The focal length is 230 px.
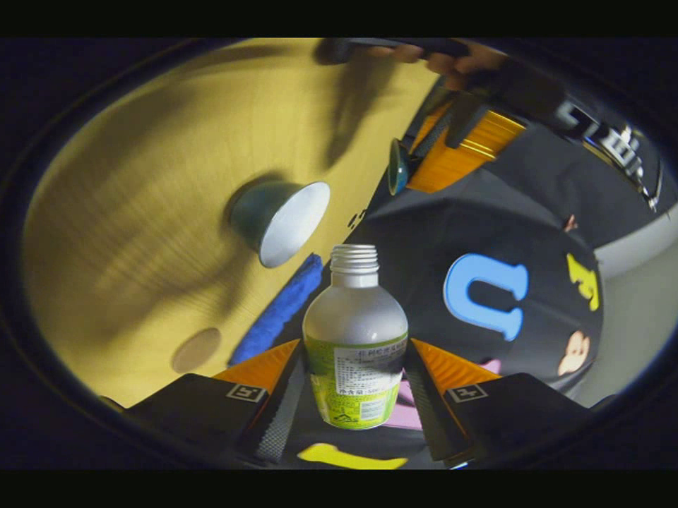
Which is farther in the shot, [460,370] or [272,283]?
[272,283]

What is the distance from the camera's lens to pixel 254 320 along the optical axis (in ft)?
1.047

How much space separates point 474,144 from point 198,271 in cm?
18.8

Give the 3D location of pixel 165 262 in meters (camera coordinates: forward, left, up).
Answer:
(0.101, 0.100, -0.004)

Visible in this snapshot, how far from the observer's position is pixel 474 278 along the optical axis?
51.8 cm

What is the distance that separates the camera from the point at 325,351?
10.6cm

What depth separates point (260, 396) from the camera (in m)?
0.069

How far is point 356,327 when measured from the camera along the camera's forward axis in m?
0.103

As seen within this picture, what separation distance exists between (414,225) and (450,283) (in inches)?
8.95

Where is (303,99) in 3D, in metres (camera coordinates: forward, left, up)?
(0.113, 0.026, 0.115)

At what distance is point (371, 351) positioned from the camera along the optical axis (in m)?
0.101

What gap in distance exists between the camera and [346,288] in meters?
0.118

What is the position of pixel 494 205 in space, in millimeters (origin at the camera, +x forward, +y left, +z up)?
(573, -490, 180)

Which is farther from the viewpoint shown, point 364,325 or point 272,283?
point 272,283

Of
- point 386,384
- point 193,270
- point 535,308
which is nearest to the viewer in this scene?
point 386,384

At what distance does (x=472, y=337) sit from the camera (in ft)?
1.448

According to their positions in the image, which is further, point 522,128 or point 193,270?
point 193,270

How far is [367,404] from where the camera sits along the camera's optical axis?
105 mm

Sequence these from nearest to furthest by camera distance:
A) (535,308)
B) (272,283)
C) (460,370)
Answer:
1. (460,370)
2. (272,283)
3. (535,308)

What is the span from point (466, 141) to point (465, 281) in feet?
1.755

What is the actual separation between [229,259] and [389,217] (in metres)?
0.578

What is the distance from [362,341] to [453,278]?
521 mm

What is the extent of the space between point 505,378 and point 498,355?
1.681ft
